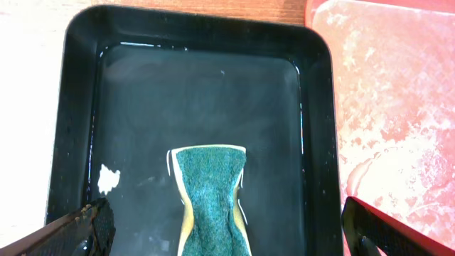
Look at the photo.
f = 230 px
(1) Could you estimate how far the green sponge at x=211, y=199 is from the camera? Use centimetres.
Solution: 15.6
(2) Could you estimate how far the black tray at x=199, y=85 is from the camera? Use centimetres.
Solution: 19.5
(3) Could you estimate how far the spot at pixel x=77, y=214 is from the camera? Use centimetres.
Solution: 7.6
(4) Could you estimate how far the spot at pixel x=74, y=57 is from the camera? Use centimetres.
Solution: 15.1
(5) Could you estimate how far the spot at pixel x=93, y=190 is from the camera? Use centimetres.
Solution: 16.9
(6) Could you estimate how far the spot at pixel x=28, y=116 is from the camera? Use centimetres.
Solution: 17.2
